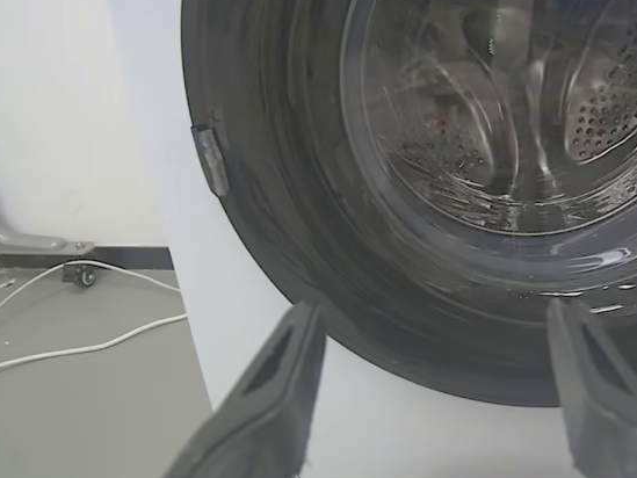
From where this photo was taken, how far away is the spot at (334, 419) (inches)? That's 21.9 inches.
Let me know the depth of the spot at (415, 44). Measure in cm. It's roughly 41.7 centimetres from the lens.
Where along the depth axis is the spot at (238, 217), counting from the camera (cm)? Approximately 43.8 centimetres.
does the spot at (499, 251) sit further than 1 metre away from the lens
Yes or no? No.
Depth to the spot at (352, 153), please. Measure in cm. Maybe 44.6 centimetres.
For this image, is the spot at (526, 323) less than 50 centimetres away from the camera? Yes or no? Yes.
